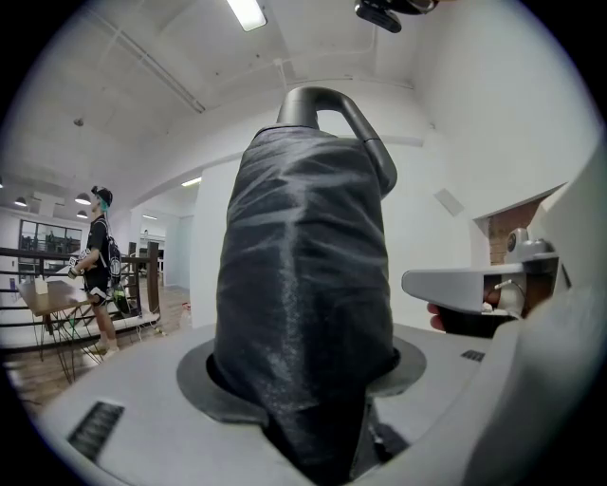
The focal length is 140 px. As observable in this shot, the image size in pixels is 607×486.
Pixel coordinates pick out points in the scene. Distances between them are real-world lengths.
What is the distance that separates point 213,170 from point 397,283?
213.9cm

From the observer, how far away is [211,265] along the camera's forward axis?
127.6cm

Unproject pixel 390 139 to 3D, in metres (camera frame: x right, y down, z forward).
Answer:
(0.735, -0.892, 0.964)

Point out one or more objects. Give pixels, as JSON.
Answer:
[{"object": "person", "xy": [98, 256]}, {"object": "curved grey handle", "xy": [335, 107]}]

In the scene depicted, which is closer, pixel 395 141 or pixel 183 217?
pixel 395 141

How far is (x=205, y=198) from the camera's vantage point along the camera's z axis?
4.589 ft

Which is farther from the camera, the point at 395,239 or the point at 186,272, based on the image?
the point at 186,272

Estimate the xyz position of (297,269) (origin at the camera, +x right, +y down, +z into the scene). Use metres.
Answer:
(-0.003, 0.009, 0.050)

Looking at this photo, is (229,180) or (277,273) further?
(229,180)

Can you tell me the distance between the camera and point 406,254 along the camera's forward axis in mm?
883

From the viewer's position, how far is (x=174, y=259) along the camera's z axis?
3.50 m

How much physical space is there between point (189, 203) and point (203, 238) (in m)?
3.04

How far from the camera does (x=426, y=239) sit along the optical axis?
85.6 cm

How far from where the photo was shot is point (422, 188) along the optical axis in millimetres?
896

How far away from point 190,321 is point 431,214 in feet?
8.96

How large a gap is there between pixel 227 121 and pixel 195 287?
7.124 feet

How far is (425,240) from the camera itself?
2.810 feet

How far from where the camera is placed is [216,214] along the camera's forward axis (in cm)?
132.5
